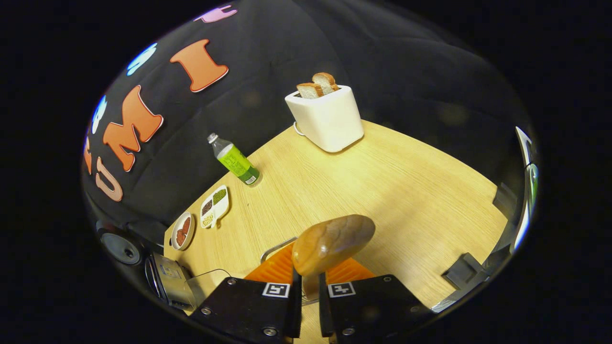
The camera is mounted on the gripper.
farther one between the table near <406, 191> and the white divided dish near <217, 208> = white divided dish
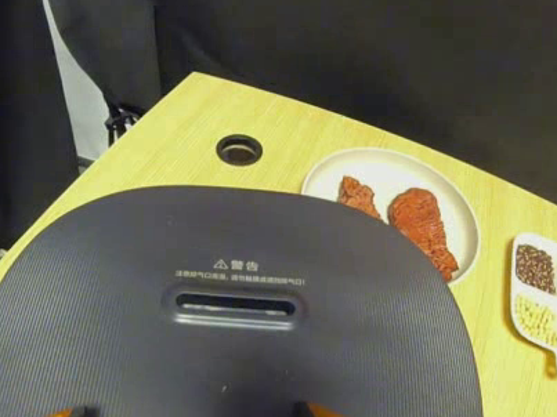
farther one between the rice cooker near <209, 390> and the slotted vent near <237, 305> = slotted vent
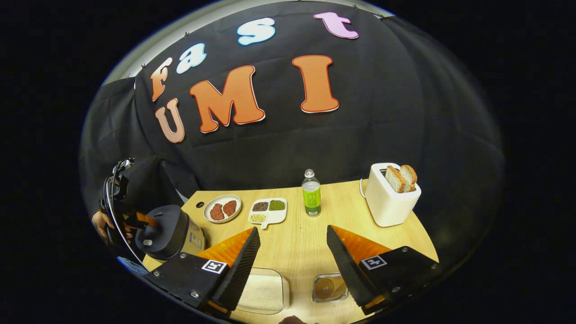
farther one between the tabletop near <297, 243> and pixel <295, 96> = pixel <295, 96>
